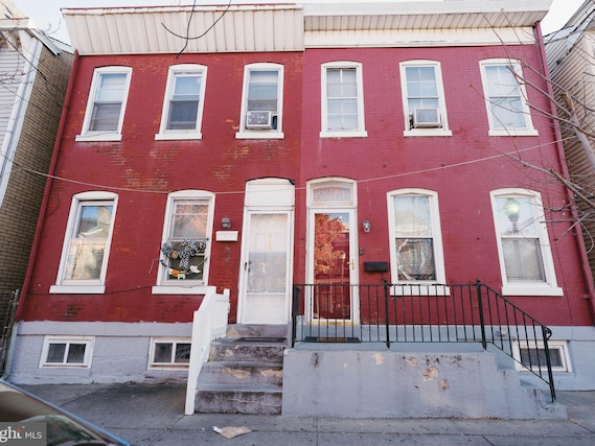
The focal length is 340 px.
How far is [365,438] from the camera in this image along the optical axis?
400 centimetres

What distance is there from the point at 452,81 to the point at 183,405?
823 cm

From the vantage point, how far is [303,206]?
7.09 meters

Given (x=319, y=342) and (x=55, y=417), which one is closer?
(x=55, y=417)

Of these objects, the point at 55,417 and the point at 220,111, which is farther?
the point at 220,111

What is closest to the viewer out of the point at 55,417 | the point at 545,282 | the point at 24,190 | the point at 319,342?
the point at 55,417

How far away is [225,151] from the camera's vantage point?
7.60 metres

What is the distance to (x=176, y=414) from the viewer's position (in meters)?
4.76

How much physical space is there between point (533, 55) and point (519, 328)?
6.02 m

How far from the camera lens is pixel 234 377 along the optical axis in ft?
16.5

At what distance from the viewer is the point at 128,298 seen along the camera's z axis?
6862 millimetres

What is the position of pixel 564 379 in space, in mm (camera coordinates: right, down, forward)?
(4639, 2727, 5839)

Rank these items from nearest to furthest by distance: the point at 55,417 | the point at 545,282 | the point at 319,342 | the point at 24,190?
the point at 55,417 < the point at 319,342 < the point at 545,282 < the point at 24,190

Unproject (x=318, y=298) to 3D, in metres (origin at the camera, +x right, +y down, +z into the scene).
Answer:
(0.40, 1.41, 6.45)

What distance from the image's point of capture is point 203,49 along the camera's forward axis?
827cm

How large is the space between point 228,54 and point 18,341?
7.43 metres

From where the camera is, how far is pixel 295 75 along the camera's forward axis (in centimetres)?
804

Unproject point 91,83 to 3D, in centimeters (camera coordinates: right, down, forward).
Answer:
(-488, -333, 834)

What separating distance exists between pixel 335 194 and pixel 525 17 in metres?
5.93

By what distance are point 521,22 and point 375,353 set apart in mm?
8094

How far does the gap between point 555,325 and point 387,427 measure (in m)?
4.09

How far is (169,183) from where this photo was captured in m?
7.47

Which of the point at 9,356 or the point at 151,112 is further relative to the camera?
the point at 151,112
